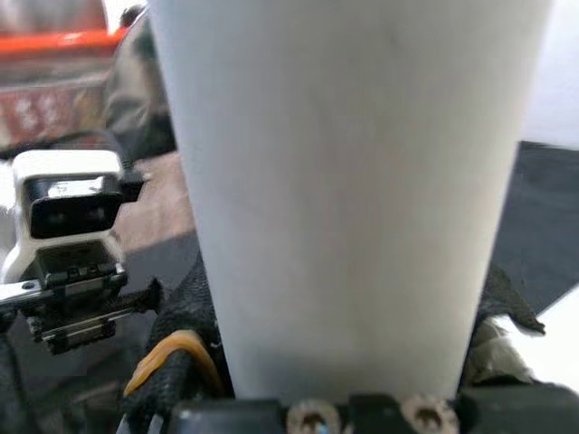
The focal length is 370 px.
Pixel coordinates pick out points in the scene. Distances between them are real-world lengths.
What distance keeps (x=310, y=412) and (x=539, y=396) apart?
0.031 m

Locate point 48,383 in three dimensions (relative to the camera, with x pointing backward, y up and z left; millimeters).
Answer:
(-248, -116, 164)

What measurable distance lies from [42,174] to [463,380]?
192 millimetres

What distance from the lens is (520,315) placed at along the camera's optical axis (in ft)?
0.206

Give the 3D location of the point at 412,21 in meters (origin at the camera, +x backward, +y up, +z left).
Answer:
(-0.038, 0.020, -0.013)

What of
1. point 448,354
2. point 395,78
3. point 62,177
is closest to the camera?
point 395,78

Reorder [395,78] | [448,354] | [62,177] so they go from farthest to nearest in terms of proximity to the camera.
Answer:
[62,177]
[448,354]
[395,78]

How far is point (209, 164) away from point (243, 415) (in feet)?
0.109

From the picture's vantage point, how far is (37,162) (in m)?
0.179

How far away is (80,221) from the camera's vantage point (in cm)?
19.5

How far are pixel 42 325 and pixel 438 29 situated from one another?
9.13 inches

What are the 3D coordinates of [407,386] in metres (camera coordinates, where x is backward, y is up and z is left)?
(-0.060, -0.029, -0.019)

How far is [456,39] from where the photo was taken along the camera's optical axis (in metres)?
0.039

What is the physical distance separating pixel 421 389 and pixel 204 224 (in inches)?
1.77

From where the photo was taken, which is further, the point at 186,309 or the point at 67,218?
the point at 67,218

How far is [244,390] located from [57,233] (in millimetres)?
176

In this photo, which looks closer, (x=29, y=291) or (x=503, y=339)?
(x=503, y=339)

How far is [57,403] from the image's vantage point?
232 mm

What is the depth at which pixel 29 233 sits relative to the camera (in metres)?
0.186

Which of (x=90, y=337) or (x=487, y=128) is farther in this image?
(x=90, y=337)

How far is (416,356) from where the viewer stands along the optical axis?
0.059 metres

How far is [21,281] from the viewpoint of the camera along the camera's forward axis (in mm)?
197

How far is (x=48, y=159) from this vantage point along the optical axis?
0.182m
